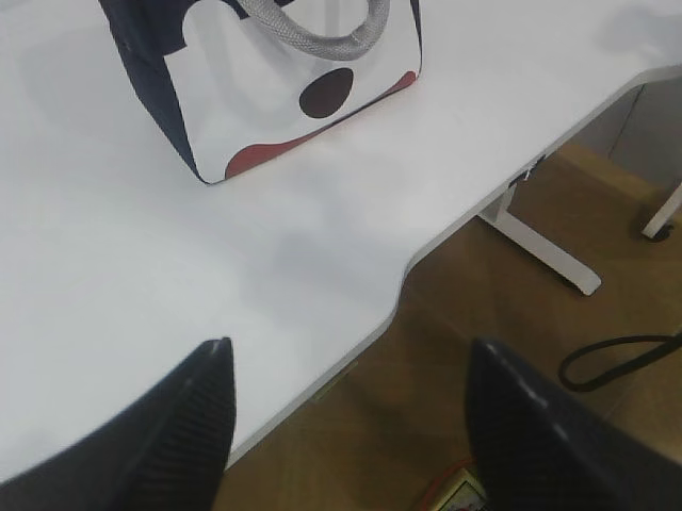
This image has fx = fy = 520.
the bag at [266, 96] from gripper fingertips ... 11.7in
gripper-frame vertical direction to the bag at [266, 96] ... up
